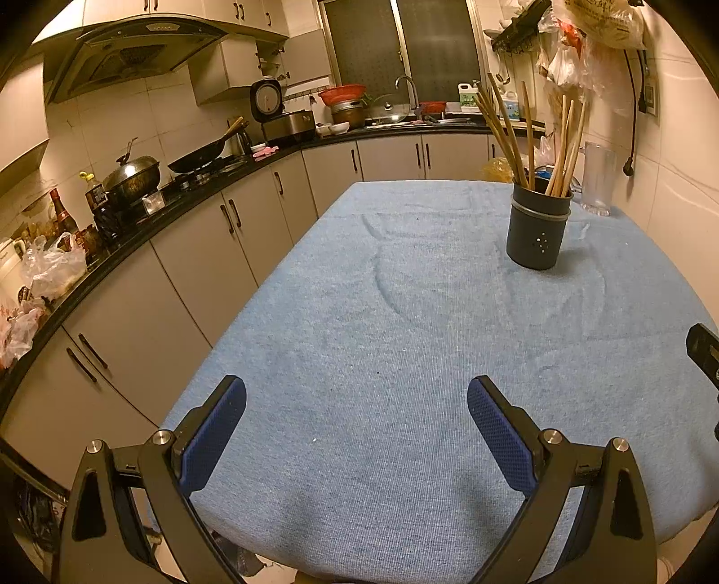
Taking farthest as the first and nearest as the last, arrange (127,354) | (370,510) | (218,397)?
(127,354)
(370,510)
(218,397)

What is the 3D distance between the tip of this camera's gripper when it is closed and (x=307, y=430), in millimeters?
98

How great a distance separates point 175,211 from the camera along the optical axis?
2.425 feet

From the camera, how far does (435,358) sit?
225 mm

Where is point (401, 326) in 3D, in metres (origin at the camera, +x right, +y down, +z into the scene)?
(0.043, 0.027, 0.261)

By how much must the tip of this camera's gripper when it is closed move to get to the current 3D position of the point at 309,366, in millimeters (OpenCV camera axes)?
(-41, 27, 111)

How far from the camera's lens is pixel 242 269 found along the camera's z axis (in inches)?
44.03

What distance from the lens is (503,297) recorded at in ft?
0.870

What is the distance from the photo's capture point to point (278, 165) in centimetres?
128.9

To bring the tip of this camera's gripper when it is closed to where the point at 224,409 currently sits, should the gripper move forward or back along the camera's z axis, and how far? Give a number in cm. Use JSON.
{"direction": "back", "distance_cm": 4.3}

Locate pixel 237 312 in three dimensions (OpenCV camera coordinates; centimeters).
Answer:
(-50.5, 6.2, 109.7)

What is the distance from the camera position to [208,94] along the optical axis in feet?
3.673

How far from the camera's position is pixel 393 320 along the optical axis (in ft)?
0.881

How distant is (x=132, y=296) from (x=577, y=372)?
0.960 m

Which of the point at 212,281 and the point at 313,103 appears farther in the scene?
the point at 313,103

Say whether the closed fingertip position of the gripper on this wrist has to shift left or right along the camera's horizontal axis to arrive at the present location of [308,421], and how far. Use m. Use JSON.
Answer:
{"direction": "left", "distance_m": 0.037}

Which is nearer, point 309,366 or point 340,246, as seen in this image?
point 309,366

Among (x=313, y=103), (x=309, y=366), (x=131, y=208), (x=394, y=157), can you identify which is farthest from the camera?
(x=313, y=103)

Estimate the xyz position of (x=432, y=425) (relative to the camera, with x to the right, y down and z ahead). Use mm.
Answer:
(55, 92, 179)

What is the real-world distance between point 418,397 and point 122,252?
82.8cm

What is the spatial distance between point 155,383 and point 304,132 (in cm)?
151.0

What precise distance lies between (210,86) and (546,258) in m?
1.799

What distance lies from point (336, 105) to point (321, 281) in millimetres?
1741

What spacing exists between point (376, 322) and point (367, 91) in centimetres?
208.3

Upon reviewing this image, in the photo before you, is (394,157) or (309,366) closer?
(309,366)

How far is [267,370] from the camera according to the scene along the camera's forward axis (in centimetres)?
24.5

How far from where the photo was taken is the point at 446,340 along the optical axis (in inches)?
9.37
